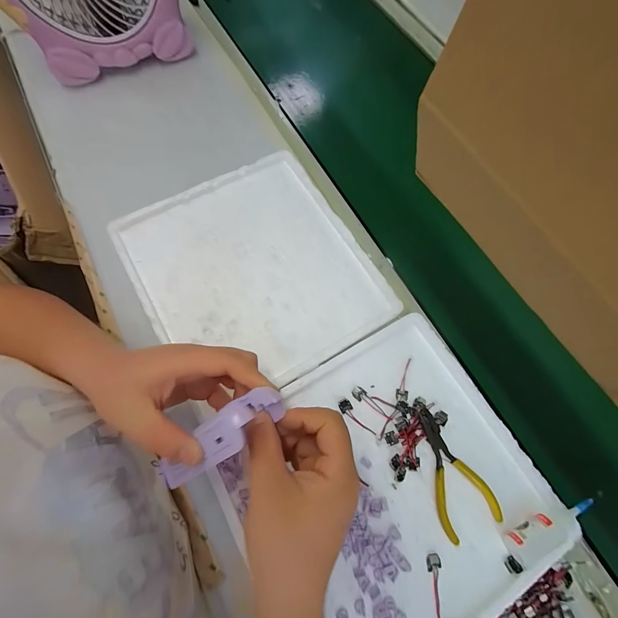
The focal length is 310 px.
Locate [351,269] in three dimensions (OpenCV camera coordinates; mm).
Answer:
(52, -48, 374)

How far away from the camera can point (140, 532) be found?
206mm

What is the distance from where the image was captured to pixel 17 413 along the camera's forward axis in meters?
0.200

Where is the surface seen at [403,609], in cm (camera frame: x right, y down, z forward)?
(8.0, 25.4, 26.1)

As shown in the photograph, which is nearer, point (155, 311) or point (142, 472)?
point (142, 472)

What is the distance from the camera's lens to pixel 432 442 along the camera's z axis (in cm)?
30.2

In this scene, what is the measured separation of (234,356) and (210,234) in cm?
21.4

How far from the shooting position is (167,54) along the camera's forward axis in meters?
0.492

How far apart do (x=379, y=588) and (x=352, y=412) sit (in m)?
0.145

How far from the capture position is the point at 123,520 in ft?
0.661

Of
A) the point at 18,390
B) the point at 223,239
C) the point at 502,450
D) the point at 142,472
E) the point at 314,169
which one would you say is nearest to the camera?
the point at 18,390

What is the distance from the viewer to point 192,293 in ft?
1.175

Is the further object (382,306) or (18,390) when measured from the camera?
(382,306)

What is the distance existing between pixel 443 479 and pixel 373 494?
0.223 feet

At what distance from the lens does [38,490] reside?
18.5cm

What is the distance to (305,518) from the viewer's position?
0.182 meters

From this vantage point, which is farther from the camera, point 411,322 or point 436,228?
point 436,228

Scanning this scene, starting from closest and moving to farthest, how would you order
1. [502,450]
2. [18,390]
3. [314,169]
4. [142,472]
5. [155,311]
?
1. [18,390]
2. [142,472]
3. [502,450]
4. [155,311]
5. [314,169]

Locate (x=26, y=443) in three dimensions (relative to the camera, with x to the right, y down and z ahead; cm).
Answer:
(-17.6, 8.4, 19.2)

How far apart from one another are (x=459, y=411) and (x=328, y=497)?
0.657 feet

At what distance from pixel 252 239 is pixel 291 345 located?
14.5 centimetres

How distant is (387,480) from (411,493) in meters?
0.024

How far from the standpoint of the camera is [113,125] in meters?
0.465
